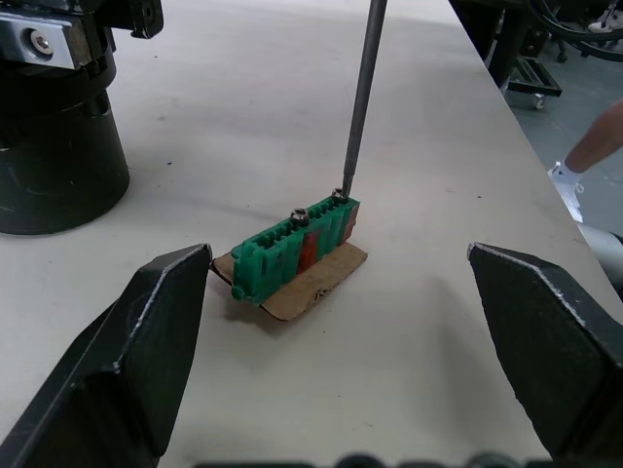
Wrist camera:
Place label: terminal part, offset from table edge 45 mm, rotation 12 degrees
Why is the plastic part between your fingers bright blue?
It isn't blue; it's mostly green with some red.

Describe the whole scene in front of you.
Your two dark gripper fingers are open over a light-coloured tabletop, with a small green and red plastic part resting on brown cardboard beyond them. A thin dark metal shaft comes down from above onto a screw in the part, and a black cylindrical piece of equipment stands at the left. Past the table's edge at the right, you can see the floor, some cables and part of a person's leg with a white shoe.

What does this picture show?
A green and red plastic part with screws in it sits on a piece of cardboard on a pale table, with a thin metal shaft touching one screw and your dark gripper fingers on either side.

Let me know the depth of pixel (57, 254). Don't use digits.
Four inches

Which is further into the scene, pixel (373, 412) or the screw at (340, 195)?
The screw at (340, 195)

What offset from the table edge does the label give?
45 mm

